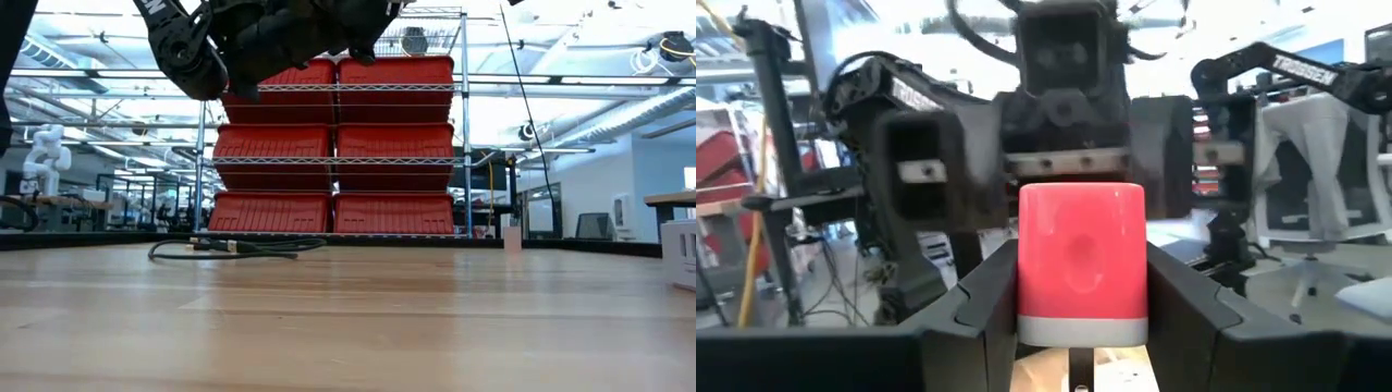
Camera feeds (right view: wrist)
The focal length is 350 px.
width of the red USB block @ (1081, 264)	32 millimeters.
the red USB block @ (1081, 264) distance to camera	85 millimeters.
